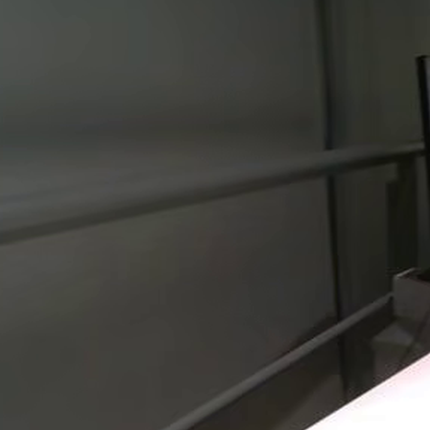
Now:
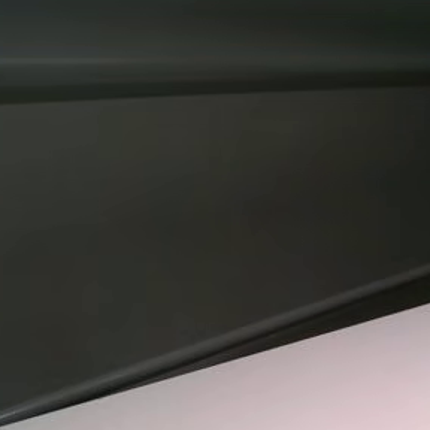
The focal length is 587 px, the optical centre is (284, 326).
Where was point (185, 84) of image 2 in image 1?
[33, 227]
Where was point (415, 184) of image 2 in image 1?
[273, 267]
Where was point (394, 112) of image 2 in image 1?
[244, 204]
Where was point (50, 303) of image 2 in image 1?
out of view
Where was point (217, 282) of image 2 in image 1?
[86, 402]
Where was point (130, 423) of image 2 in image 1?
out of view
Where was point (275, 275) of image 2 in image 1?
[147, 382]
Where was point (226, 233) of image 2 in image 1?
[90, 350]
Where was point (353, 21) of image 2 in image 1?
[193, 126]
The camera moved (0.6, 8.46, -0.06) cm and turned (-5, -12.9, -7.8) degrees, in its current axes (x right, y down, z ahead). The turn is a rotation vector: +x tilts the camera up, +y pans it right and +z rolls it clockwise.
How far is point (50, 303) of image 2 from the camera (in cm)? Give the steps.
Same point in image 1: out of view, so can't triangulate
Depth ~ 83.3 cm
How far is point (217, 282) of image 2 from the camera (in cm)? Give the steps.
Same point in image 1: (86, 402)
Lens distortion: small
Without the rotation = (86, 402) rotated by (5, 12.9, 7.8) degrees = (221, 331)
Parallax in y = 331 - 282 = 49 px
Pixels from centre = 331 - 326 = 5 px
Depth = (focal length * move down - pixels from centre * move ahead) / parallax = (587 * 8.46 - 5 * (-0.06)) / 49 = (4966.02 - (-0.3)) / 49 = 4966.32 / 49 = 101.4 cm
